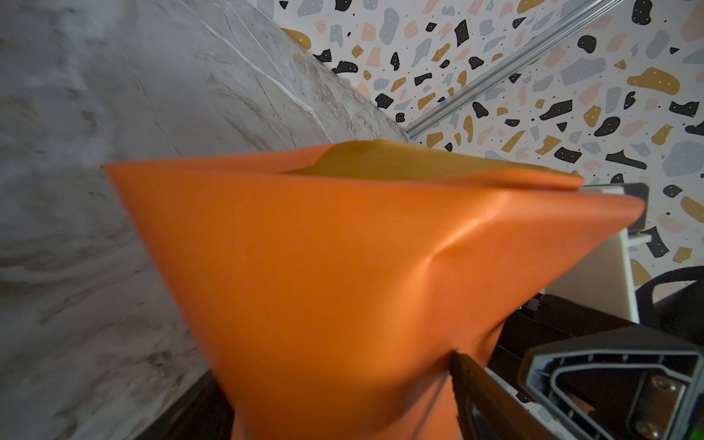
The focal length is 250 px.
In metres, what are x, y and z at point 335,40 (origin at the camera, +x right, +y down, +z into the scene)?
(-0.022, -0.313, 0.437)

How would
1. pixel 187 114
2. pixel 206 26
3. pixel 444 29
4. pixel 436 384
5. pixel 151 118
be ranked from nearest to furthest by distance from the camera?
pixel 436 384 → pixel 151 118 → pixel 187 114 → pixel 206 26 → pixel 444 29

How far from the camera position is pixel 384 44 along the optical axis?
0.472 metres

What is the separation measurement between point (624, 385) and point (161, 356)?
0.773 feet

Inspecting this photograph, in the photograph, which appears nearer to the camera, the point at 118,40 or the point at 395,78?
the point at 118,40

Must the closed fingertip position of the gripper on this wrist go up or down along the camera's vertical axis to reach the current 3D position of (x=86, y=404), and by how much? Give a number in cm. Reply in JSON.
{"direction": "down", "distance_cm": 2.6}

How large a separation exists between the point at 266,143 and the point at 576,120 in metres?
0.668

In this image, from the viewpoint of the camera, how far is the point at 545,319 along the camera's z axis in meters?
0.167

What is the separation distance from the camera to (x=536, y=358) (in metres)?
0.102

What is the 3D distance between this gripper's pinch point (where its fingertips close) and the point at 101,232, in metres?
0.151

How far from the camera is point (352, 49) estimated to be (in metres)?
0.462

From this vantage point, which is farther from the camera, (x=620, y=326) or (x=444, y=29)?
(x=444, y=29)

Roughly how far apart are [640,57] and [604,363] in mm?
706

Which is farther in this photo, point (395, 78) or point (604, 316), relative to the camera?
point (395, 78)

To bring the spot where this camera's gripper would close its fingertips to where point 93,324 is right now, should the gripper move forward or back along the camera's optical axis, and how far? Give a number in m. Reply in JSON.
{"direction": "forward", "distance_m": 0.028}

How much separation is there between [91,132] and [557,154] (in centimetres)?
76.1

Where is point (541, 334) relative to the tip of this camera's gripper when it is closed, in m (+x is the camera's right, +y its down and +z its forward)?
(0.132, 0.016, 0.072)

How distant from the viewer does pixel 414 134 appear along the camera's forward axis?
2.431 feet

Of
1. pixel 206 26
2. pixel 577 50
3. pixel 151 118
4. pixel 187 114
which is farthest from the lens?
pixel 577 50

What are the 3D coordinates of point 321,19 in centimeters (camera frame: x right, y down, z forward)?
(-4.3, -31.8, 40.0)

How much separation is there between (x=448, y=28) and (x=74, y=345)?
0.640m

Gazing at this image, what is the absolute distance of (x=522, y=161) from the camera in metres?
0.598

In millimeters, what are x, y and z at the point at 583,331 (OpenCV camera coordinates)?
(141, 57, 147)

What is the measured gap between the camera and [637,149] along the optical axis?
489 mm

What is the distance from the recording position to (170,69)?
20.0cm

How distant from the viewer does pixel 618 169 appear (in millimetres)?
504

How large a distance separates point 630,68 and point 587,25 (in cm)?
12.4
